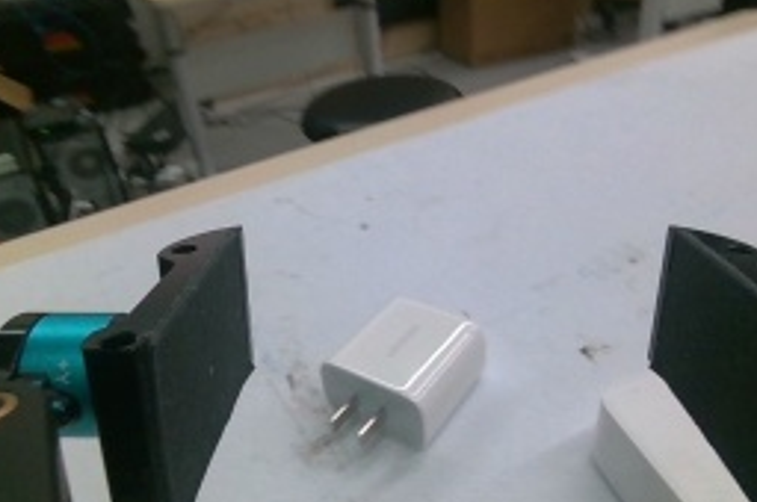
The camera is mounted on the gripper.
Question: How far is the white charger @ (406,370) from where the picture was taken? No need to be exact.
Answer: About 24 centimeters.

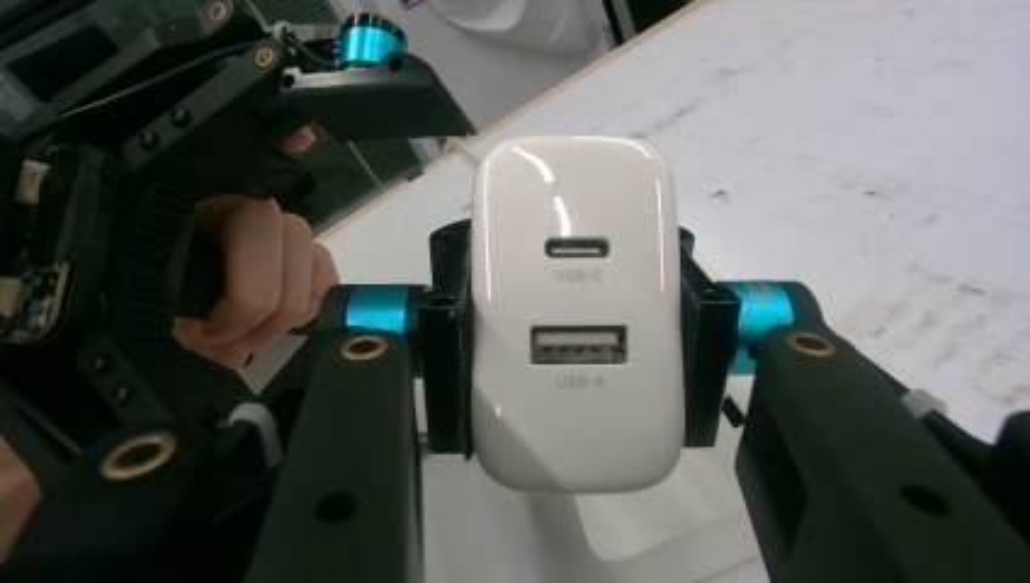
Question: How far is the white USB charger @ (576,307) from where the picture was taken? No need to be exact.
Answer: About 9 centimeters.

